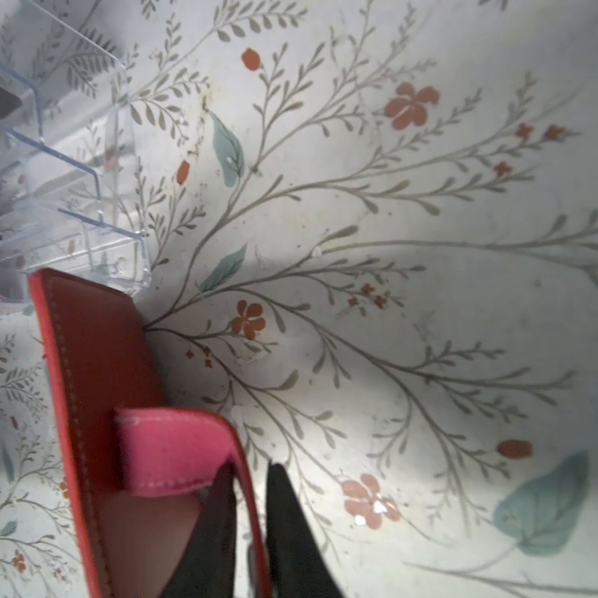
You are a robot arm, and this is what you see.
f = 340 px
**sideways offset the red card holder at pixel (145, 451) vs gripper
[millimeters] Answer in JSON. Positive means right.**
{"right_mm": -30}

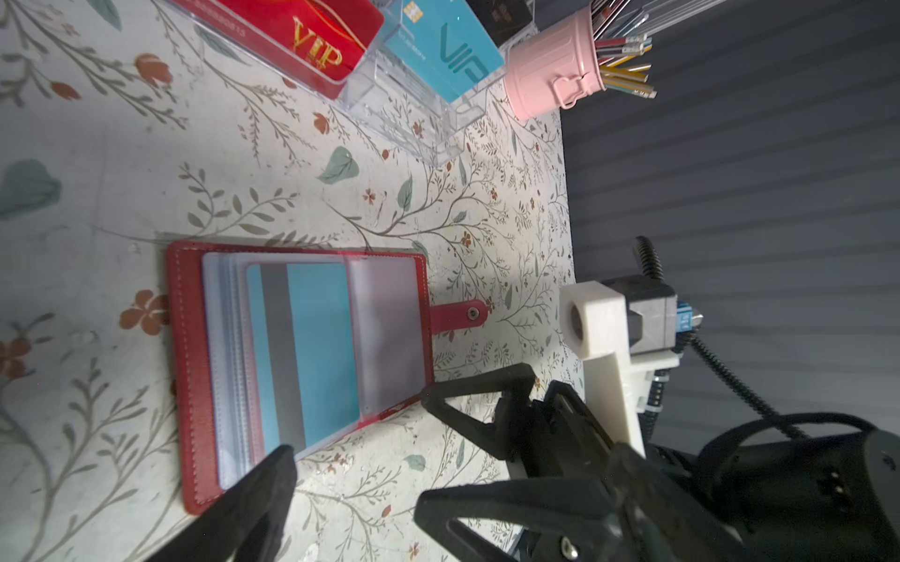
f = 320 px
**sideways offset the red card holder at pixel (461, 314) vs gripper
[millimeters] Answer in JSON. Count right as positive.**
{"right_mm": 12}

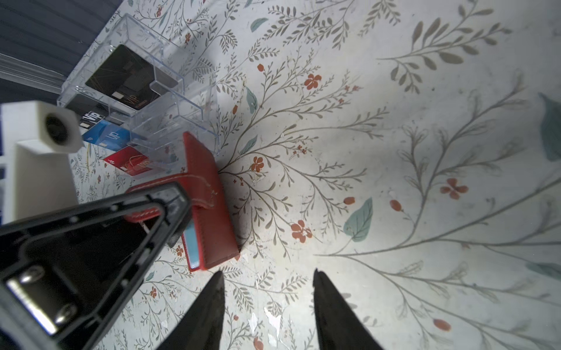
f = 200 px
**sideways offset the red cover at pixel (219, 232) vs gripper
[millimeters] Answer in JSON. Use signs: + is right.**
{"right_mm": -44}

